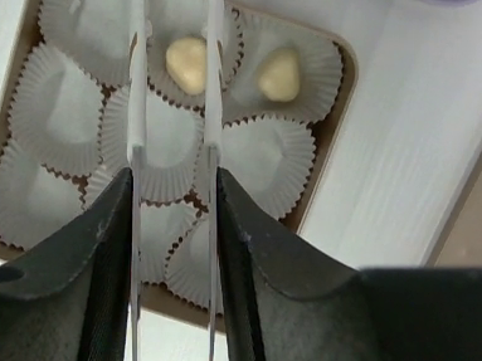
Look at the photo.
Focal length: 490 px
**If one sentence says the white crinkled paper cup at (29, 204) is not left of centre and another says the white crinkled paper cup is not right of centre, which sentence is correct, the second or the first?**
the second

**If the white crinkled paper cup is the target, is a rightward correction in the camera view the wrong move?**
yes

